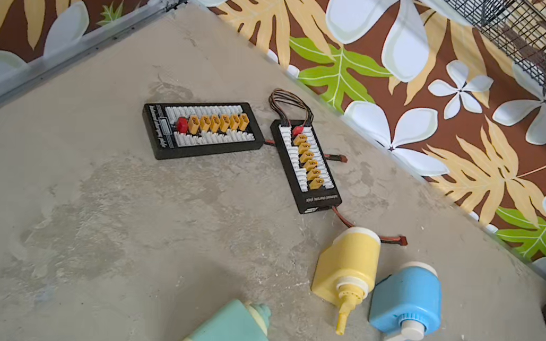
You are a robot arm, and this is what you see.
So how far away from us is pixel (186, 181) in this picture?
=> 449 mm.
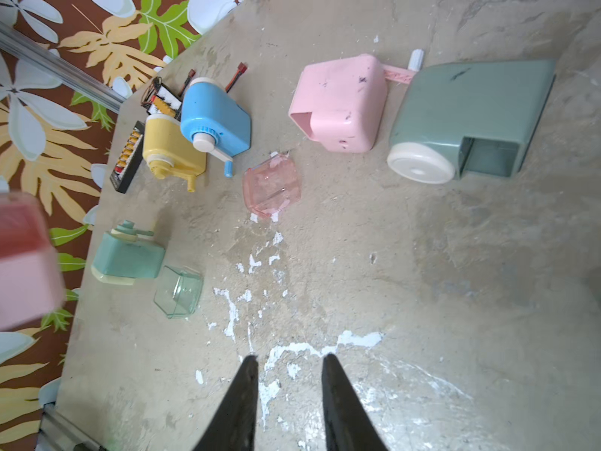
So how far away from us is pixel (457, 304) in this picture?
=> 195 mm.
